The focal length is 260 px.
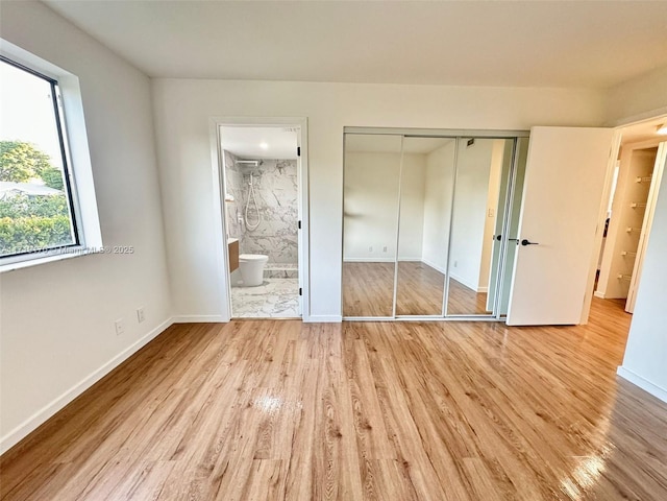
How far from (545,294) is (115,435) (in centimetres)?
379

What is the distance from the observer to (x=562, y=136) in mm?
2555

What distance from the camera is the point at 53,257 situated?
162 cm

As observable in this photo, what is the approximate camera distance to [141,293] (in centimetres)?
241

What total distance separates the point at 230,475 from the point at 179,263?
6.99 ft

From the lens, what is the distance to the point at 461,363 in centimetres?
222

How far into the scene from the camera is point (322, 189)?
2.71 meters

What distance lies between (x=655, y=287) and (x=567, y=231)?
3.00ft

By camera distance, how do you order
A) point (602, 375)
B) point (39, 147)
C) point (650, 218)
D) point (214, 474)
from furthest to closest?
point (650, 218)
point (602, 375)
point (39, 147)
point (214, 474)

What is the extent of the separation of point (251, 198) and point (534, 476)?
5.44 metres

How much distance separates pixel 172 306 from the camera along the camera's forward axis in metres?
2.88

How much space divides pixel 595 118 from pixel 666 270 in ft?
5.60

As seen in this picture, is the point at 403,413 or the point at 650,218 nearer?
the point at 403,413

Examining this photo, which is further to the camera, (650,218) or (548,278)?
(650,218)

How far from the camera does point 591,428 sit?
62.2 inches

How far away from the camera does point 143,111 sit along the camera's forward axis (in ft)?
7.94

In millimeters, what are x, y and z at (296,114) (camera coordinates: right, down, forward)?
(-362, -1329, 2588)

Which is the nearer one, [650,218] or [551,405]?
[551,405]

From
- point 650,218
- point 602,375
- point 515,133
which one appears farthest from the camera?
point 650,218

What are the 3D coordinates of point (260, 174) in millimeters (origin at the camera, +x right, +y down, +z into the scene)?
(-1499, -1542, 5402)

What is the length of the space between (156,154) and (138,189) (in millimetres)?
473

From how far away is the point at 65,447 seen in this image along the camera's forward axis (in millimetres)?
1407

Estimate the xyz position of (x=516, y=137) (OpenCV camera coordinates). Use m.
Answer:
(1.88, -1.16, 2.72)
